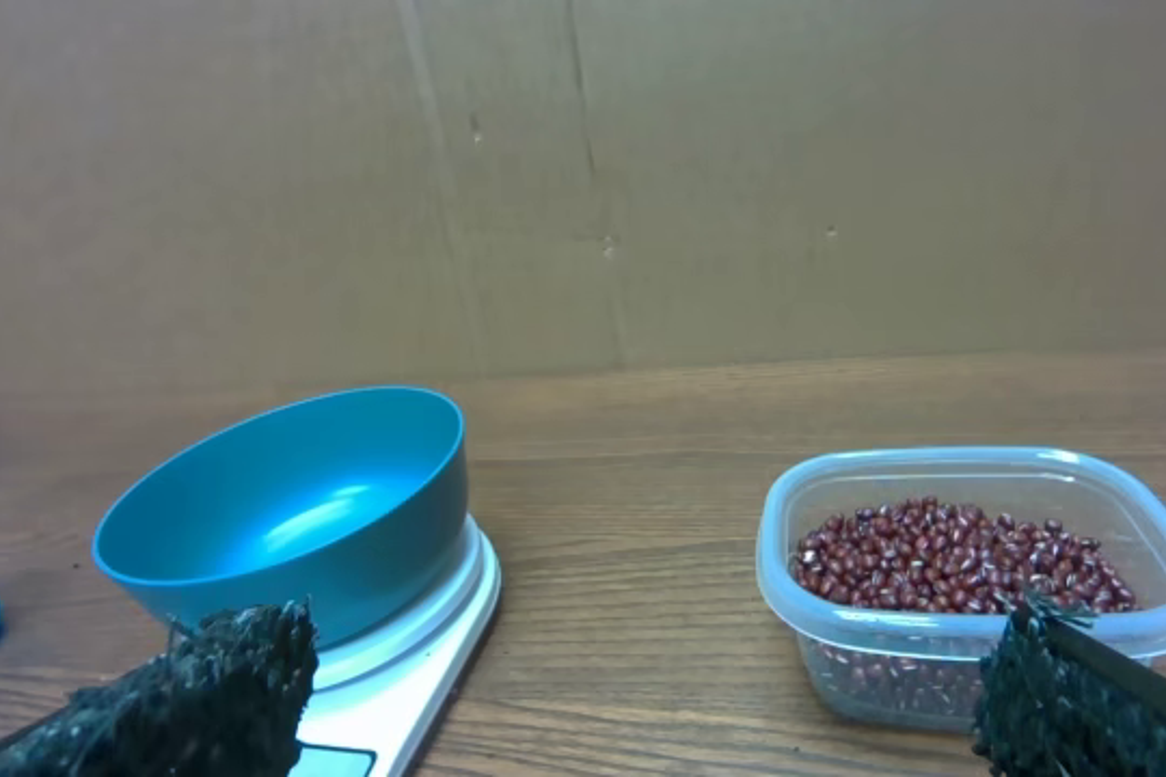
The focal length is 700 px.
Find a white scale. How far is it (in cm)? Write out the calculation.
Pixel: (389, 672)
Opposite edges: (361, 634), (454, 690)
Span in the image = √((454 − 361)² + (690 − 634)²) = 109 px
Physical span ≈ 4.9 cm
Depth = focal length × physical span ÷ span in the image = 700 × 4.9 ÷ 109 = 31.5 cm
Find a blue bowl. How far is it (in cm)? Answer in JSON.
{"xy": [307, 506], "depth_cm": 40.8}
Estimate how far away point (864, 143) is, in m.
0.54
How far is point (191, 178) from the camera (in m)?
0.66
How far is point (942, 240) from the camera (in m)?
0.56
